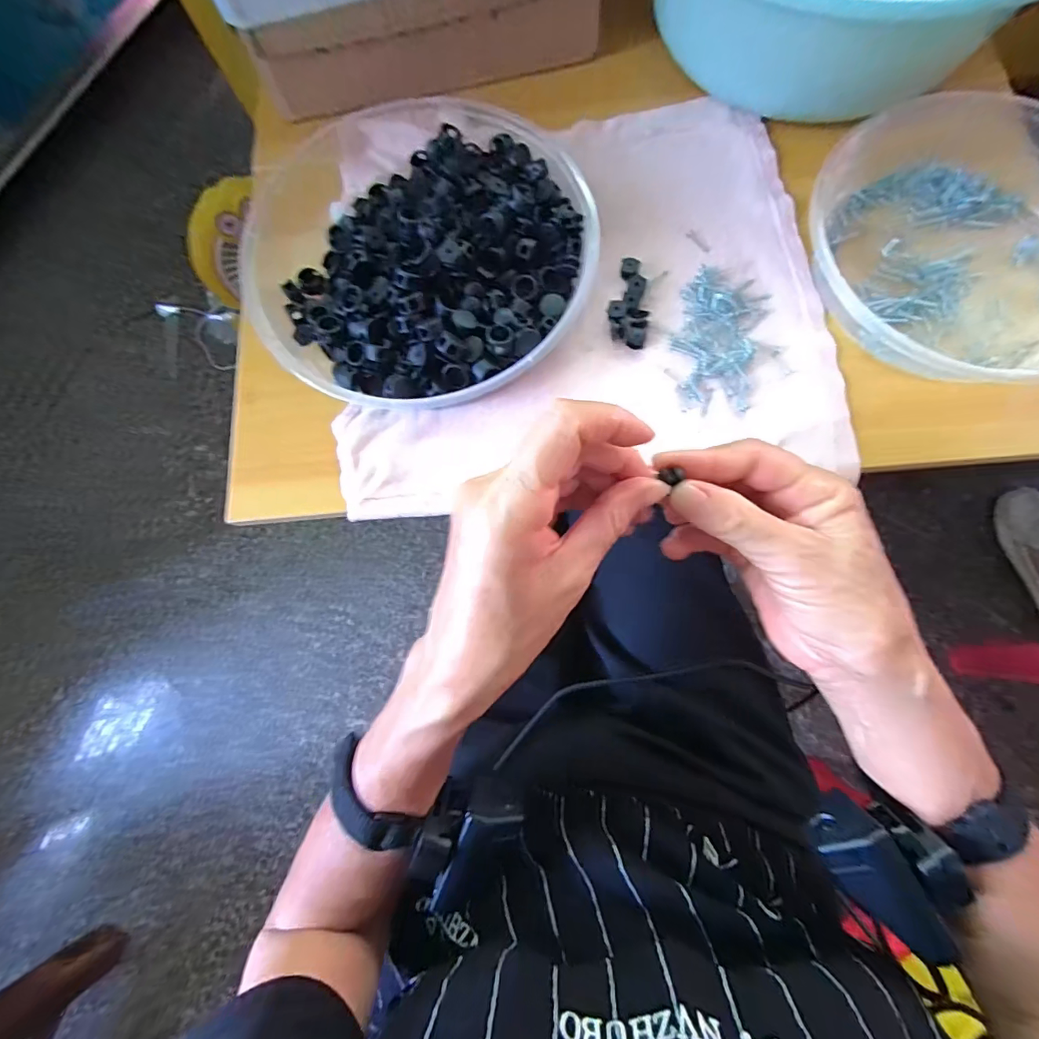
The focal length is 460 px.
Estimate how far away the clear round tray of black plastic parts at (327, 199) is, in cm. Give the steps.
Edge pixels: (240, 251), (600, 251)
True span ≈ 24.9 cm
Span in the image = 600 − 240 = 360 px
Distance from the camera = focal length × true span ÷ span in the image = 460 × 24.9 ÷ 360 = 31.8 cm
